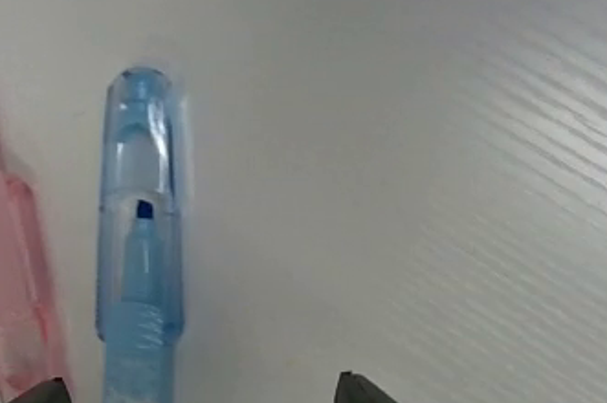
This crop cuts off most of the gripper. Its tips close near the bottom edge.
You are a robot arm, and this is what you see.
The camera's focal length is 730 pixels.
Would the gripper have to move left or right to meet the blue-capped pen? left
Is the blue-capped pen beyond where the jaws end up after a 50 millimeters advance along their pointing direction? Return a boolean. True
